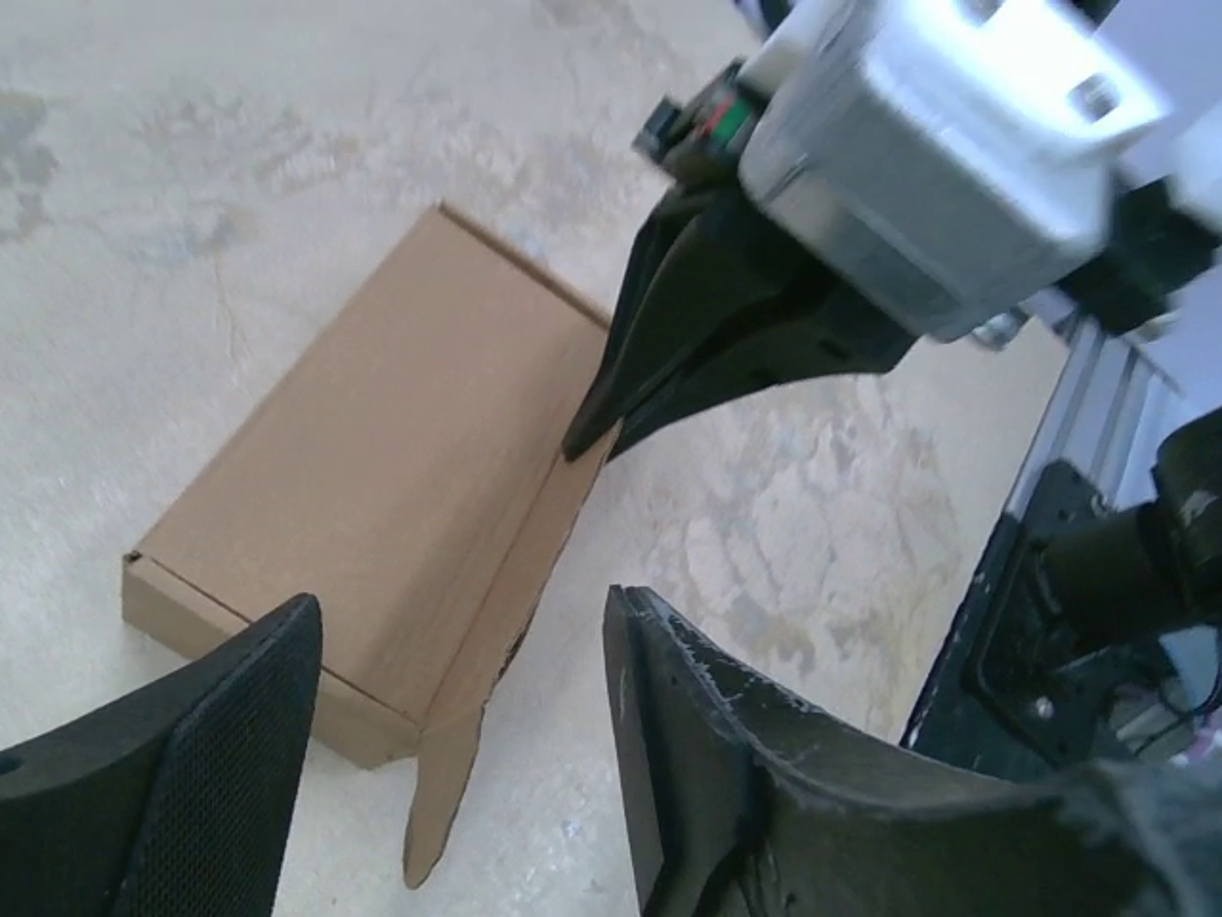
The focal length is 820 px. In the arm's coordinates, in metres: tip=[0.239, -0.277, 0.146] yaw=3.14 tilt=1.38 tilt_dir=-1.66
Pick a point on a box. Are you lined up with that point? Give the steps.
Box: at (384, 497)
Going straight down, the gripper lands at: (358, 709)
Gap right in the image ≈ 0.002 m
Gap up in the image ≈ 0.063 m
Image right, in the arm's axes = (cos(yaw), sin(yaw)) = (cos(3.14), sin(3.14)) = (-1.000, 0.002)
Image up, in the arm's axes = (-sin(yaw), cos(yaw)) = (-0.002, -1.000)
Move = gap right × image right + gap up × image up = 0.002 × (-1.000, 0.002) + 0.063 × (-0.002, -1.000) = (-0.002, -0.063) m
Goal = tip + move = (0.239, -0.277) + (-0.002, -0.063) = (0.237, -0.340) m
Distance to move = √((-0.002)² + (-0.063)²) = 0.063 m
Lined up (within 0.02 m)? 0.063 ≥ 0.02, so no
